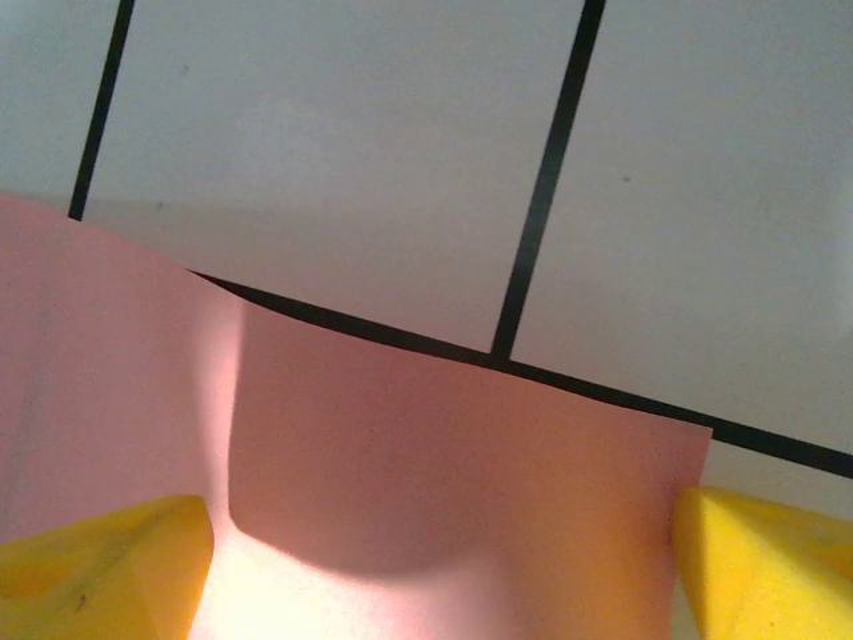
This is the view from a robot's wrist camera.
> Quick one: depth of the sheet at (x=440, y=440)? A rough figure will do.
around 10 cm
